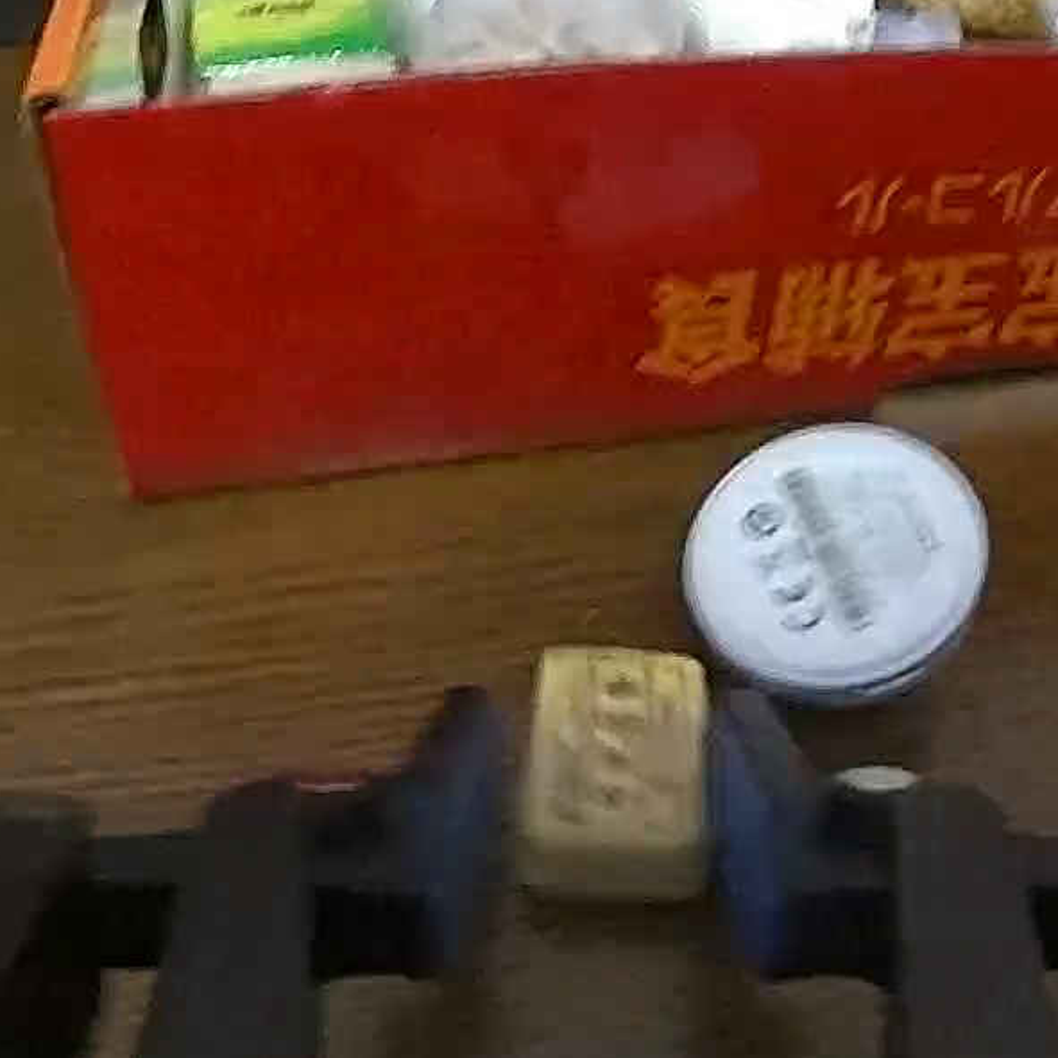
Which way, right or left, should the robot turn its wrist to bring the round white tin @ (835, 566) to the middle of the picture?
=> right
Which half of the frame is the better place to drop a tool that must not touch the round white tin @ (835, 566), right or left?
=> left
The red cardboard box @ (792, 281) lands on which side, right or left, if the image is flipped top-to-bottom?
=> right
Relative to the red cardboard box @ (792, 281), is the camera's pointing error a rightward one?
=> no
